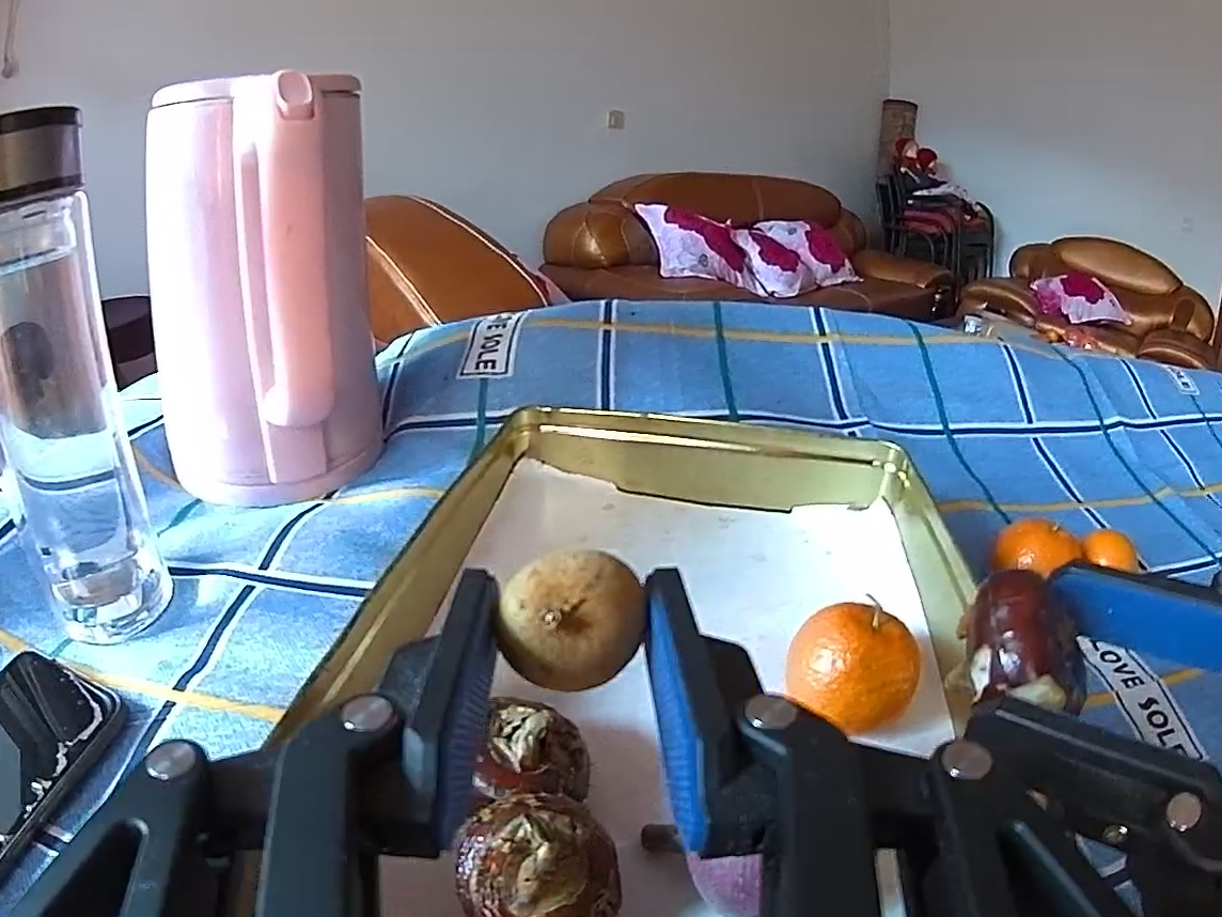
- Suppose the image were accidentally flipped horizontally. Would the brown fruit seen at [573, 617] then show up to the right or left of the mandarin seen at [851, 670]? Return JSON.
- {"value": "right"}
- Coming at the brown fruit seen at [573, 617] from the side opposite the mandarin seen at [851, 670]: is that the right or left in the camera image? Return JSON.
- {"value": "left"}
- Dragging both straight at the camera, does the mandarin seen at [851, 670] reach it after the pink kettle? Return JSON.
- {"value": "no"}
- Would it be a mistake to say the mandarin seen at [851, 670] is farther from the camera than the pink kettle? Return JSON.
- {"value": "yes"}
